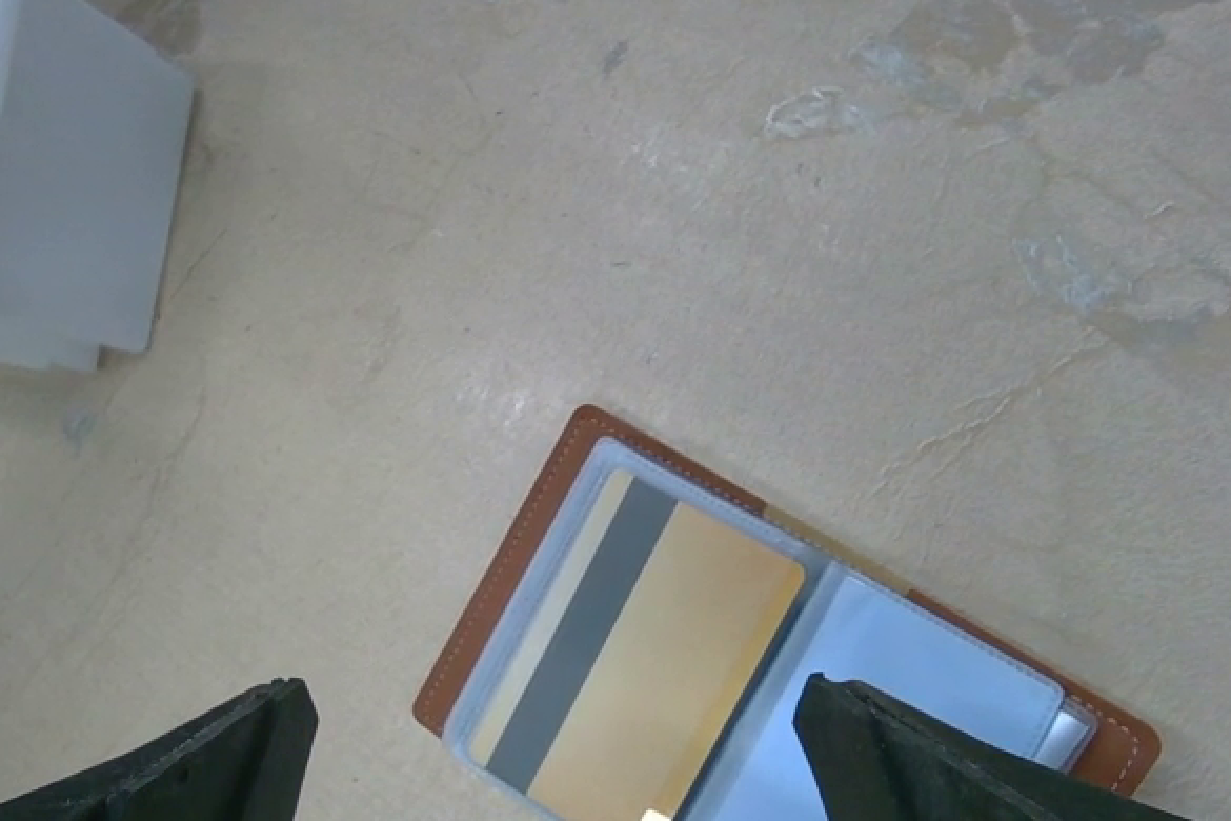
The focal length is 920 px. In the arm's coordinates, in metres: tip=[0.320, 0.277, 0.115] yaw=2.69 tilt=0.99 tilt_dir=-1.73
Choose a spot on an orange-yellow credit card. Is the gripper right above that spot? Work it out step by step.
Orange-yellow credit card: pixel (657, 619)
Going straight down, the gripper lands at: (696, 644)
Error right in the image ≈ -0.010 m
Error up in the image ≈ 0.005 m
Image right, in the arm's axes = (cos(yaw), sin(yaw)) = (cos(2.69), sin(2.69)) = (-0.900, 0.436)
Image up, in the arm's axes = (-sin(yaw), cos(yaw)) = (-0.436, -0.900)
Move = error right × image right + error up × image up = -0.010 × (-0.900, 0.436) + 0.005 × (-0.436, -0.900) = (0.007, -0.009) m
Goal = tip + move = (0.320, 0.277) + (0.007, -0.009) = (0.327, 0.268) m
Length of the move = √(0.007² + (-0.009)²) = 0.011 m
Lined up (within 0.02 m)? 0.011 < 0.02, so yes
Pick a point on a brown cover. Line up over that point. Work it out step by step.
Brown cover: pixel (1122, 752)
Going straight down, the gripper lands at: (696, 644)
Error right in the image ≈ 0.092 m
Error up in the image ≈ -0.023 m
Image right, in the arm's axes = (cos(yaw), sin(yaw)) = (cos(2.69), sin(2.69)) = (-0.900, 0.436)
Image up, in the arm's axes = (-sin(yaw), cos(yaw)) = (-0.436, -0.900)
Move = error right × image right + error up × image up = 0.092 × (-0.900, 0.436) + (-0.023) × (-0.436, -0.900) = (-0.073, 0.061) m
Goal = tip + move = (0.320, 0.277) + (-0.073, 0.061) = (0.247, 0.338) m
Length of the move = √((-0.073)² + 0.061²) = 0.095 m
Already lined up (within 0.02 m)? 0.095 ≥ 0.02, so no
